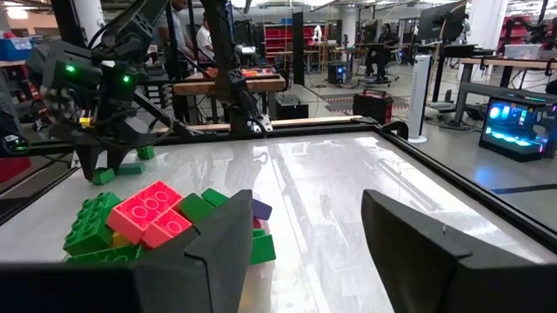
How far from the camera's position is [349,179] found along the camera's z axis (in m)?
0.522

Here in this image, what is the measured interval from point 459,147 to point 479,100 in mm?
990

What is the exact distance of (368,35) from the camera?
433.8cm

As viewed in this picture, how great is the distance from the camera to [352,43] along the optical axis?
4.420 metres

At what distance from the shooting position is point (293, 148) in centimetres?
69.3

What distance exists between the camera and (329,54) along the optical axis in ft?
14.912

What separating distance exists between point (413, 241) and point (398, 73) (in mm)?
5093

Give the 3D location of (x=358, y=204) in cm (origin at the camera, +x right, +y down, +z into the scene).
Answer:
(12.8, 7.2, 44.2)

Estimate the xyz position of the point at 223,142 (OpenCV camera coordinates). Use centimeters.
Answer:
(-13.7, -4.2, 75.9)

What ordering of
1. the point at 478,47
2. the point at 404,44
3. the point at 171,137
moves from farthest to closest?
the point at 404,44 → the point at 478,47 → the point at 171,137

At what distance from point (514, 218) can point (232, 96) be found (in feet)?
1.921

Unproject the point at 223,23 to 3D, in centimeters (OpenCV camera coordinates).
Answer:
(-11.6, -30.2, 64.0)

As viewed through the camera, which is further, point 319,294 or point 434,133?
point 434,133

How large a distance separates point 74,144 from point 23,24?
4.094 meters

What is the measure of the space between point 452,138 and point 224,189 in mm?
3281

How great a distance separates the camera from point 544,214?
1774mm

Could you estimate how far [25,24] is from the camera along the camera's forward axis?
3299mm

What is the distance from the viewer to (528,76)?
9.839 ft

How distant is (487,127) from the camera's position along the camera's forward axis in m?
2.753

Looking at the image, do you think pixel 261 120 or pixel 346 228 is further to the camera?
pixel 261 120

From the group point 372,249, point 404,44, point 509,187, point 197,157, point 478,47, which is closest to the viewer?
point 372,249

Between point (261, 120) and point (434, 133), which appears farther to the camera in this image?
point (434, 133)

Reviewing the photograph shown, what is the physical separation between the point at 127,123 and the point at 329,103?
3245mm
